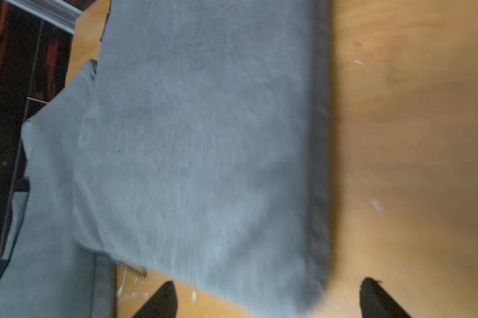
Teleop check — nudging the hand 40 millimeters forward, would it still be short of the grey cloth at <200, 181>?
(a) Yes
(b) No
Answer: (a)
left/right + up/down from the tool axis to the grey cloth at <200, 181>
(a) 40 millimeters right, 1 millimeter up
(b) 40 millimeters left, 1 millimeter up
Answer: (b)
